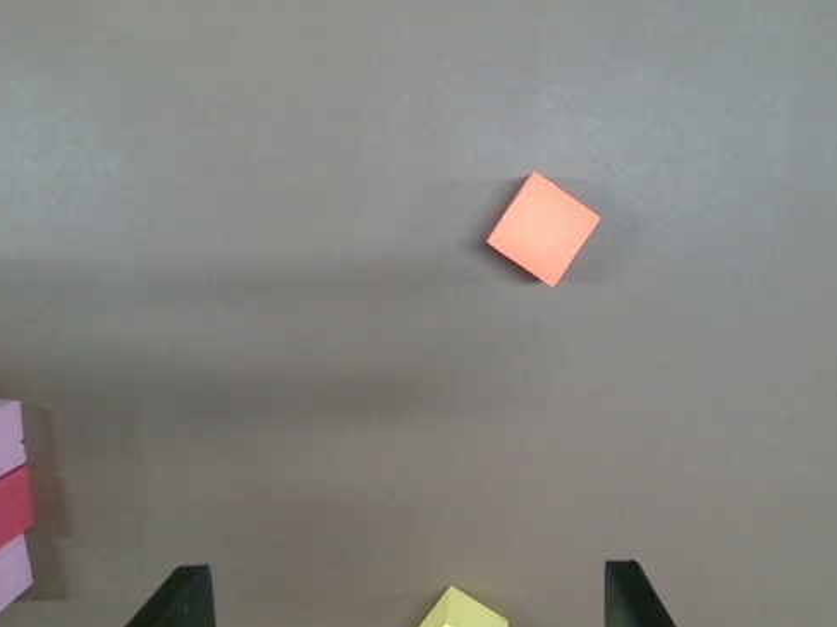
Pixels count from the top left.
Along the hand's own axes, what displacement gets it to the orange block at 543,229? Right: 7.9 cm / up: 9.6 cm / forward: 33.5 cm
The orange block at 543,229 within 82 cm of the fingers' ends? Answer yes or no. Yes
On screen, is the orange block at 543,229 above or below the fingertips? Above
